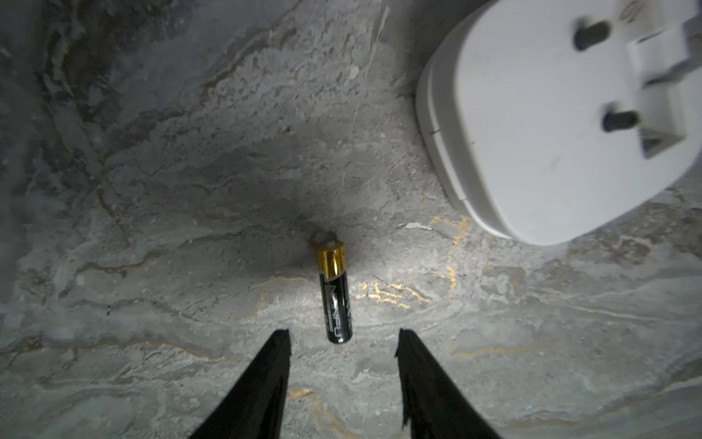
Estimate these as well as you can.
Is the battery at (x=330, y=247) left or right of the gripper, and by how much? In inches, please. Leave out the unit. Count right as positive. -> -0.3
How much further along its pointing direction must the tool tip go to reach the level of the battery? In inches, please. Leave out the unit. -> 1.5
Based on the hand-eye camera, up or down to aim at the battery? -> up
